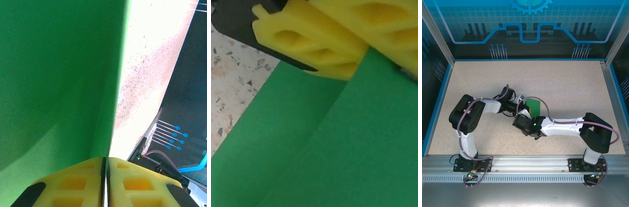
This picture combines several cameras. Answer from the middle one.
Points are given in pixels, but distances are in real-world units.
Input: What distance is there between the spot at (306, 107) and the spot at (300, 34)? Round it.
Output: 5 centimeters
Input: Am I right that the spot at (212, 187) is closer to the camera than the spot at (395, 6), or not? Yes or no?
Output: No
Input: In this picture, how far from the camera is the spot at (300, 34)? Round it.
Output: 10 centimeters
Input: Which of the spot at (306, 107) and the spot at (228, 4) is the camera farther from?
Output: The spot at (306, 107)
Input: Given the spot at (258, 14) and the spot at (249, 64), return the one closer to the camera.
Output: The spot at (258, 14)
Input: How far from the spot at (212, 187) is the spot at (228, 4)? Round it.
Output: 7 centimeters
